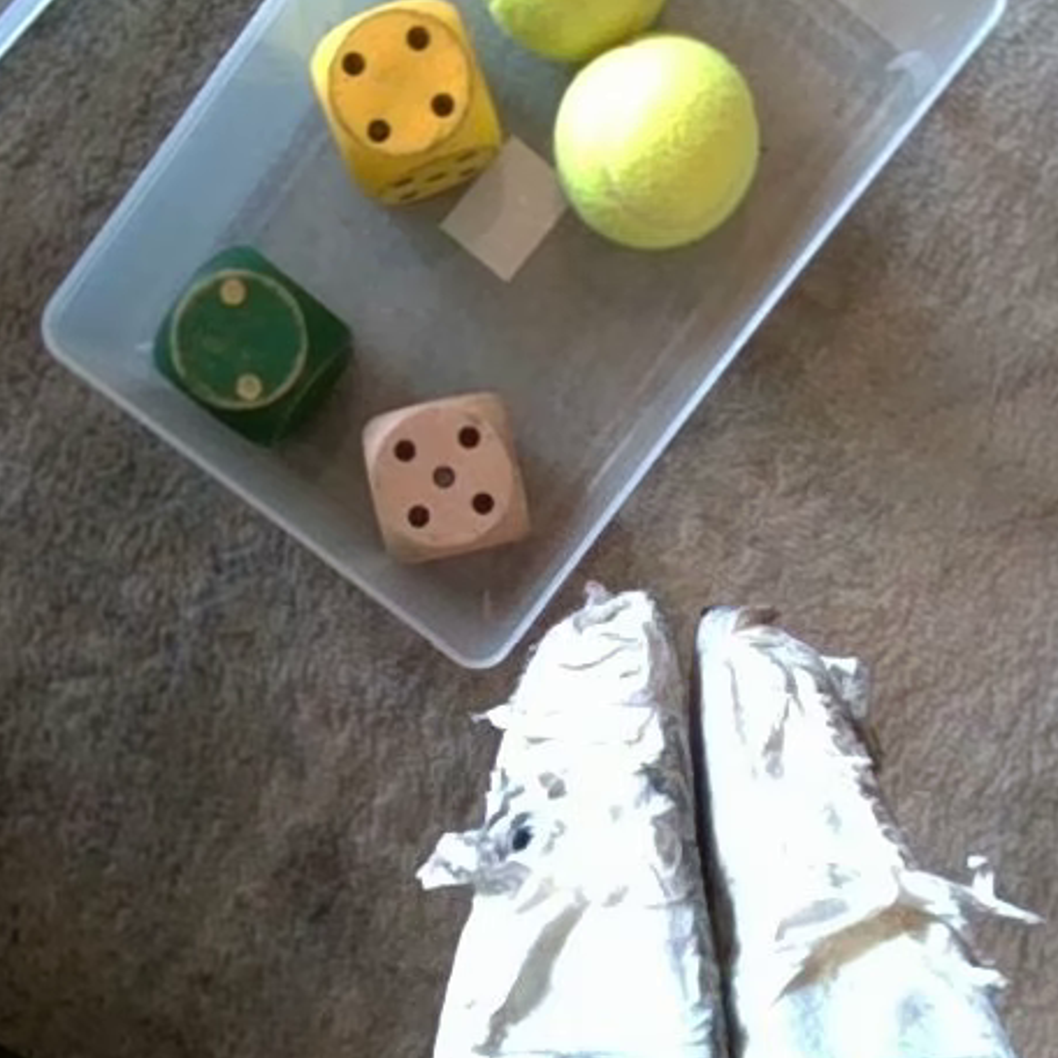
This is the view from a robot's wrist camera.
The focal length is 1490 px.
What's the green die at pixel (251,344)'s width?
Around 5.6 centimetres
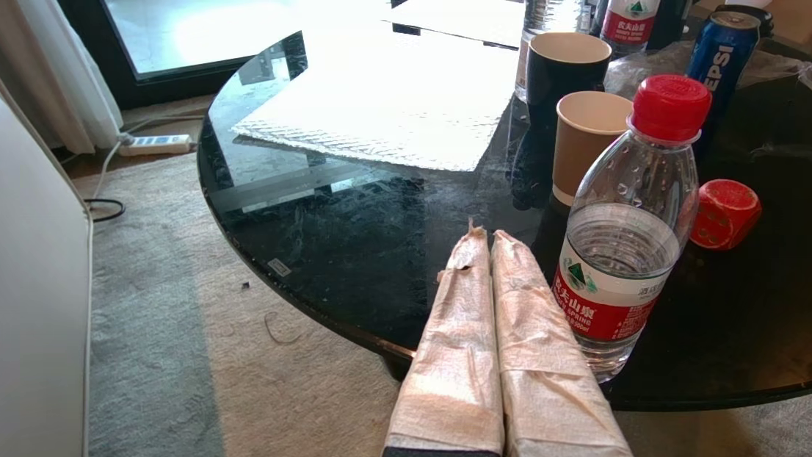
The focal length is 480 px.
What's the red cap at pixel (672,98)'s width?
Around 3.1 centimetres
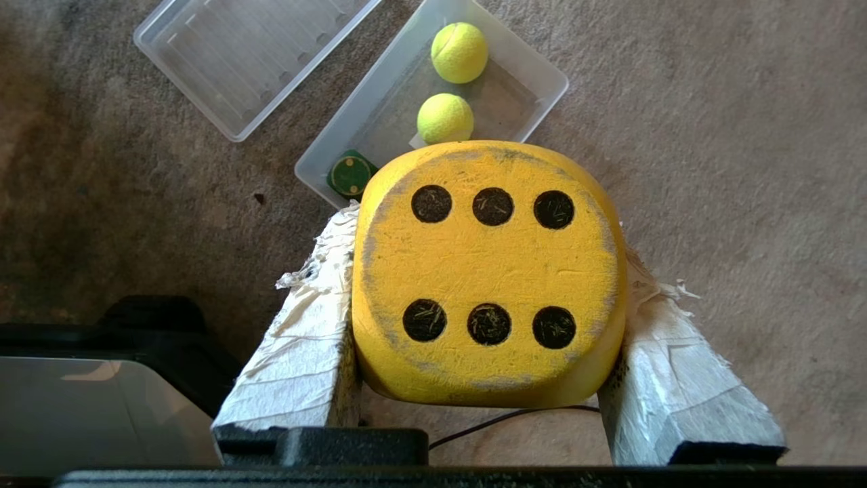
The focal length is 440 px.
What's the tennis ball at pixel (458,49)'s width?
Around 6.3 centimetres
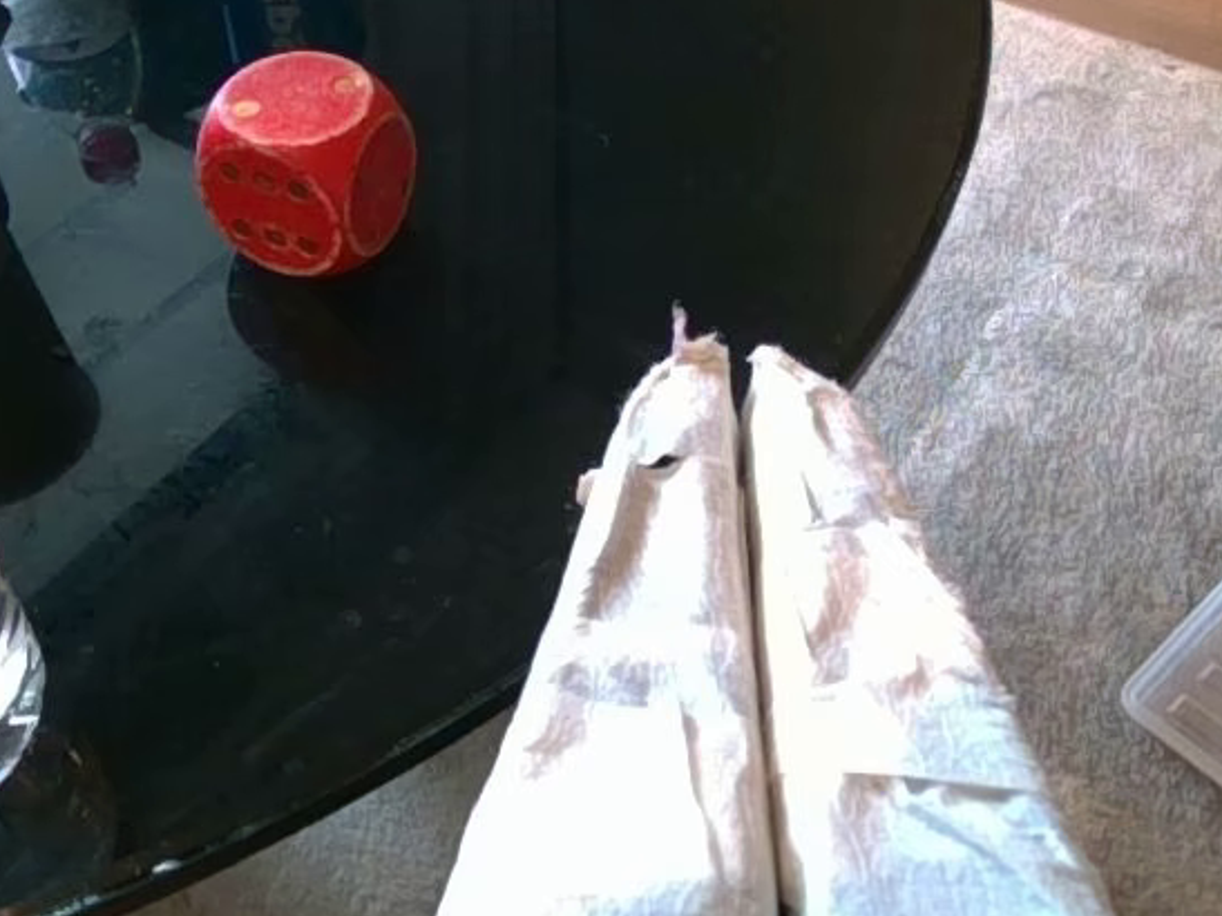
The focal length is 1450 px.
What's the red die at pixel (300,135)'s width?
Around 6.5 centimetres
